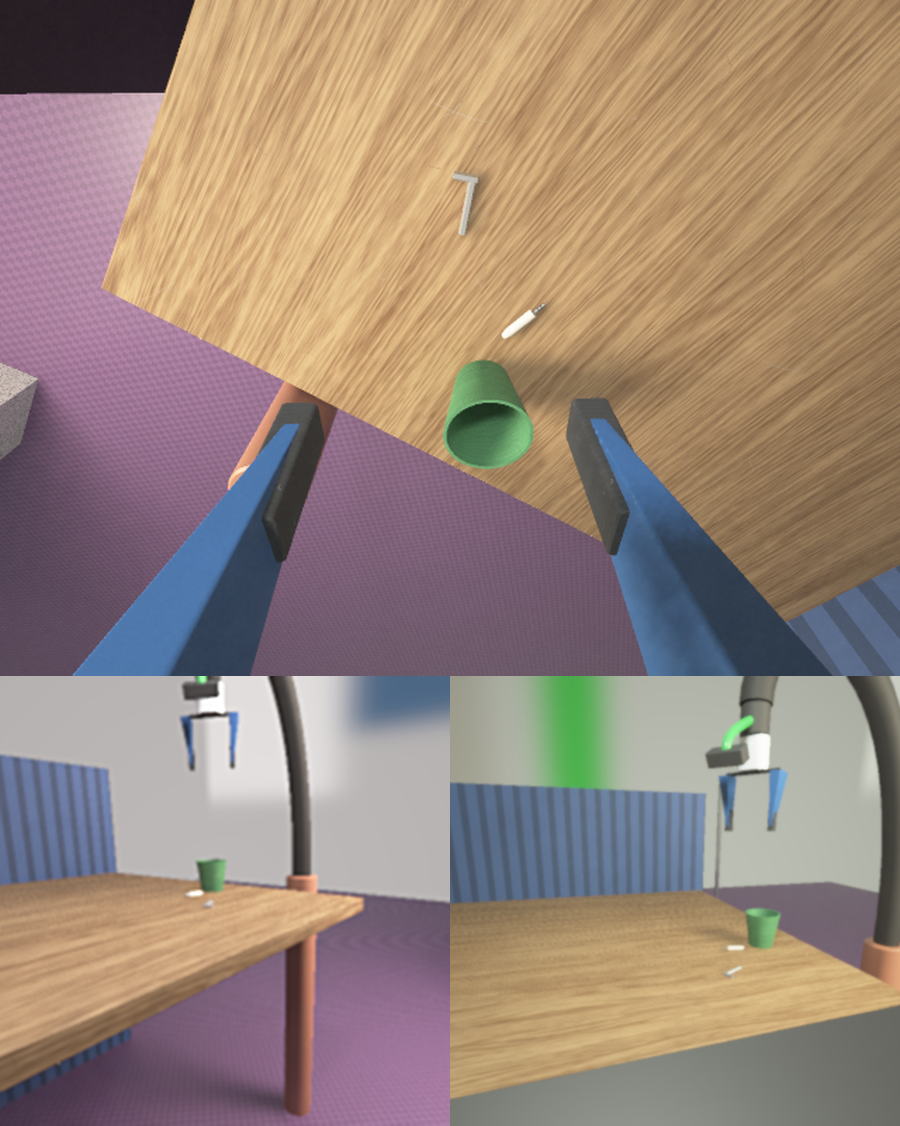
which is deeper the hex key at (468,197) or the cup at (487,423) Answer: The cup
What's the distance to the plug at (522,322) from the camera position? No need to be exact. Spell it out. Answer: Forty-one centimetres
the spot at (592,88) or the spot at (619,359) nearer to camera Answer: The spot at (592,88)
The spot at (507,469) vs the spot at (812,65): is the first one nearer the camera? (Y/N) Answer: N
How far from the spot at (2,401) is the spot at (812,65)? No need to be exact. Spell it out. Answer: One hundred eighty-eight centimetres
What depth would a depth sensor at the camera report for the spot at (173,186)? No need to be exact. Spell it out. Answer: Thirty-five centimetres
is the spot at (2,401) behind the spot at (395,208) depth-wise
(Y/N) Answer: Y
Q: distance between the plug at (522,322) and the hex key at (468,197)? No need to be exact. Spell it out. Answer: Twelve centimetres
